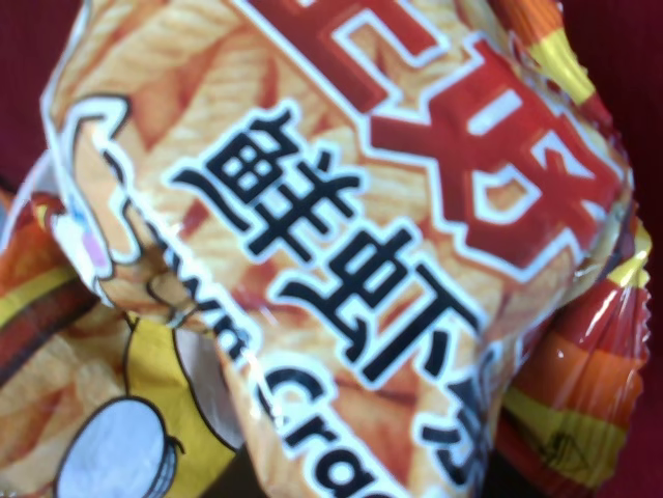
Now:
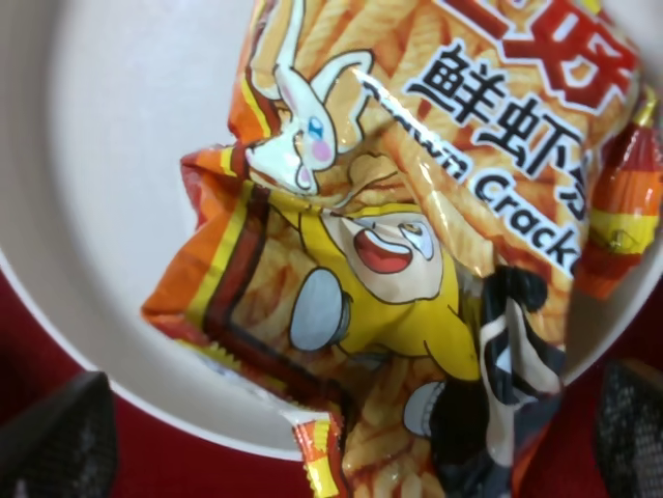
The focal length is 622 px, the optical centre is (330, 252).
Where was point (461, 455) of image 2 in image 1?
out of view
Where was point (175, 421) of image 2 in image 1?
out of view
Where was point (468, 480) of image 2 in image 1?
out of view
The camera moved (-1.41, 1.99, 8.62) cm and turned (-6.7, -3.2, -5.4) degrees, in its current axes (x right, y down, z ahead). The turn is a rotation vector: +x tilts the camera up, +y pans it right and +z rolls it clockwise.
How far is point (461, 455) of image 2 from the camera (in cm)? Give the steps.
In image 1: out of view, so can't triangulate
Depth ≈ 15.4 cm
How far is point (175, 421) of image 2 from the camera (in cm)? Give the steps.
In image 1: out of view, so can't triangulate
Depth ≈ 21.6 cm
